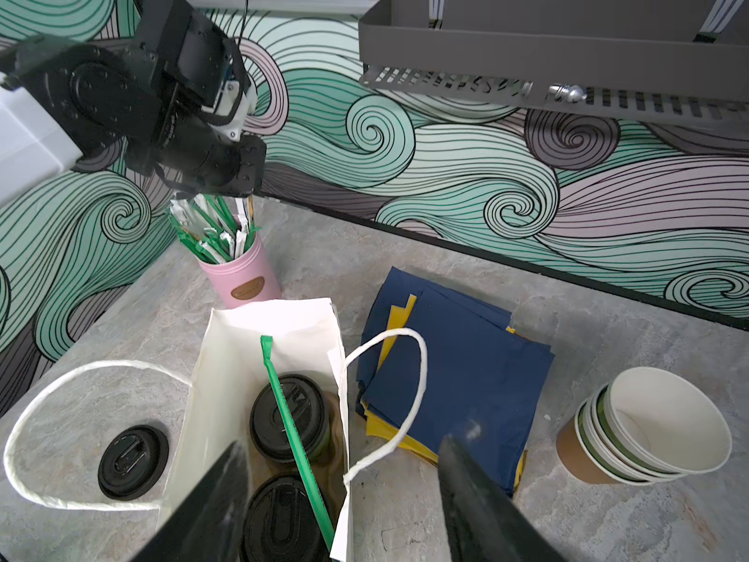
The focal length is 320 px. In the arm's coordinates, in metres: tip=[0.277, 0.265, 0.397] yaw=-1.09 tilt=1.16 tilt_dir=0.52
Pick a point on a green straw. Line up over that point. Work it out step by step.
Green straw: at (325, 523)
Going straight down, the gripper lands at: (367, 533)
Error right in the image ≈ -0.029 m
Error up in the image ≈ -0.002 m
Image right, in the arm's axes = (cos(yaw), sin(yaw)) = (cos(-1.09), sin(-1.09)) = (0.462, -0.887)
Image up, in the arm's axes = (-sin(yaw), cos(yaw)) = (0.887, 0.462)
Move = error right × image right + error up × image up = -0.029 × (0.462, -0.887) + (-0.002) × (0.887, 0.462) = (-0.015, 0.025) m
Target = tip + move = (0.277, 0.265) + (-0.015, 0.025) = (0.262, 0.290) m
Distance to move = √((-0.015)² + 0.025²) = 0.029 m
Lined up before the move (within 0.02 m)? 0.029 ≥ 0.02, so no
